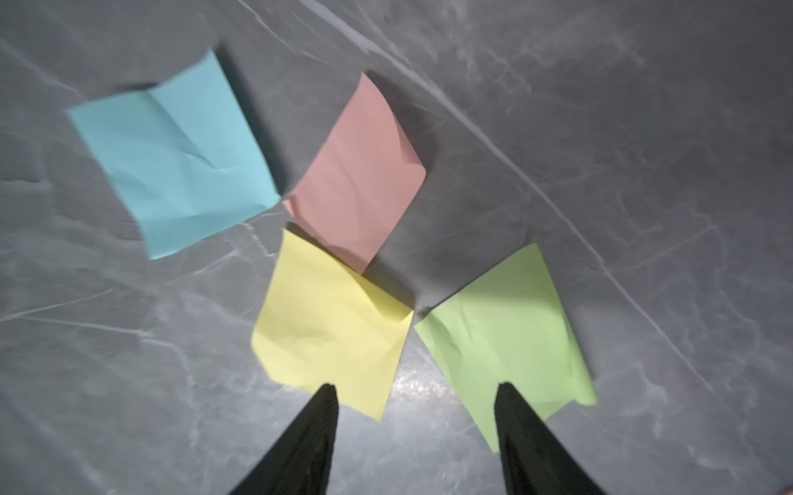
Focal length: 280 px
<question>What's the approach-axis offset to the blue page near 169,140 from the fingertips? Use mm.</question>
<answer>89 millimeters</answer>
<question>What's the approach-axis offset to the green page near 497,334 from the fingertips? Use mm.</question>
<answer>44 millimeters</answer>
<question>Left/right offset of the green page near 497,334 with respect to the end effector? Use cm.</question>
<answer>right by 4 centimeters</answer>
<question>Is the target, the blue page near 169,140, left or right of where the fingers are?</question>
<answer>left</answer>
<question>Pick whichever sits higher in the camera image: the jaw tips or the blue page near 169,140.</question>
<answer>the blue page near 169,140</answer>
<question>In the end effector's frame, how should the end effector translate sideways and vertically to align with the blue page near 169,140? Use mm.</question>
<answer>left by 127 millimeters, then up by 68 millimeters</answer>
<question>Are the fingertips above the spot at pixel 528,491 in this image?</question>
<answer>yes</answer>
